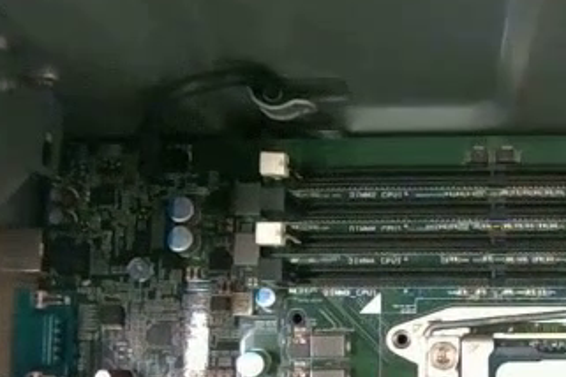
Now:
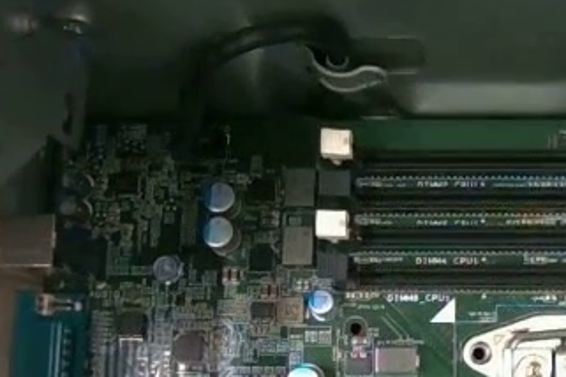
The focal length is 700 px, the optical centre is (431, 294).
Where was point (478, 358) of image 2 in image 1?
[400, 343]
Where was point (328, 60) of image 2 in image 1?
[265, 95]
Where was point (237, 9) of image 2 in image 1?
[182, 60]
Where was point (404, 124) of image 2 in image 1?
[342, 141]
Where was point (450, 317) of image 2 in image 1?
[376, 309]
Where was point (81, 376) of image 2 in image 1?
[71, 358]
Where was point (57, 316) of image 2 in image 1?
[49, 309]
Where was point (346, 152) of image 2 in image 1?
[282, 172]
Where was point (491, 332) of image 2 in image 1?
[410, 321]
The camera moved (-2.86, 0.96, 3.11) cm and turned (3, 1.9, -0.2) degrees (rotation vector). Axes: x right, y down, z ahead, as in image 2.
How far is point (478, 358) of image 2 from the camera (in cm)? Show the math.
In image 1: (400, 343)
Lens distortion: small
With the camera's turn undone = (400, 343) rotated by (-3, -1.9, 0.2) degrees = (376, 380)
Parallax in x = 376 - 478 = -102 px
Pixels from centre = 376 - 431 = -55 px
Depth = (focal length * move right - pixels from centre * move ahead) / parallax = (700 * (-2.86) - (-55) * 3.11) / (-102) = (-2002 - (-171.05)) / (-102) = -1830.95 / (-102) = 18.0 cm
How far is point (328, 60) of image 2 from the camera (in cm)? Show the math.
In image 1: (265, 95)
Lens distortion: small
With the camera's turn undone = (265, 95) rotated by (-3, -1.9, 0.2) degrees = (243, 132)
Parallax in x = 243 - 328 = -85 px
Pixels from centre = 243 - 431 = -188 px
Depth = (focal length * move right - pixels from centre * move ahead) / parallax = (700 * (-2.86) - (-188) * 3.11) / (-85) = (-2002 - (-584.68)) / (-85) = -1417.32 / (-85) = 16.7 cm
